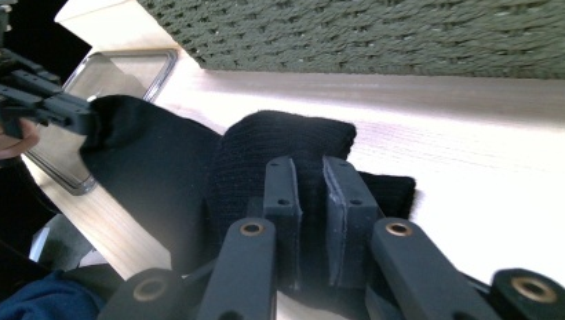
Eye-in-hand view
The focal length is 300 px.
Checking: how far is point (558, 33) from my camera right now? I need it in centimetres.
12.2 centimetres
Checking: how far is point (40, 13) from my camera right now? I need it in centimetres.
108.8 centimetres
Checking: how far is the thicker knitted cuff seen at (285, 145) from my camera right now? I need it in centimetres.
12.0 centimetres
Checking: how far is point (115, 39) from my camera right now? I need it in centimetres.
43.4 centimetres
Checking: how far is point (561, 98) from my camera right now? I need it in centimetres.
13.5 centimetres
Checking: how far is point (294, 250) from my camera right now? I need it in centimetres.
7.6 centimetres
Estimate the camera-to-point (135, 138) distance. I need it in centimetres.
24.4 centimetres
